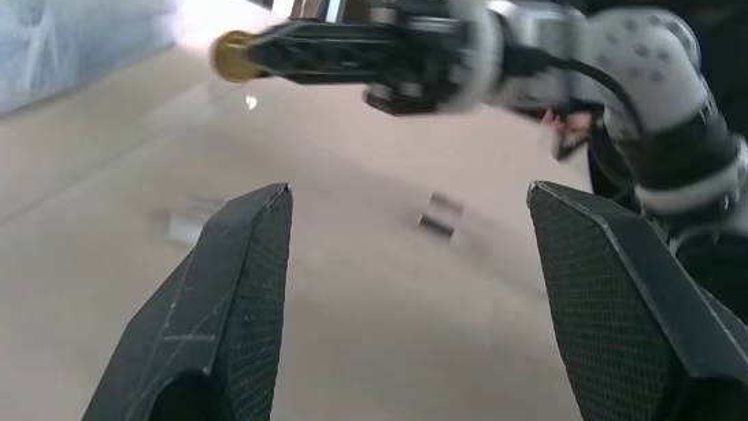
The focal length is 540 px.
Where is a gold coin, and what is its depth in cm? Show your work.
Location: (229, 62)
Edge pixels: (226, 33), (241, 81)
Span in the image = √((241 - 226)² + (81 - 33)²) = 50 px
Physical span ≈ 2.6 cm
Distance from the camera = focal length × physical span / span in the image = 540 × 2.6 / 50 = 28.1 cm
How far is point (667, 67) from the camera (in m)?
0.292
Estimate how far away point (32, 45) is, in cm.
34.8
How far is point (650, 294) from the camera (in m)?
0.064
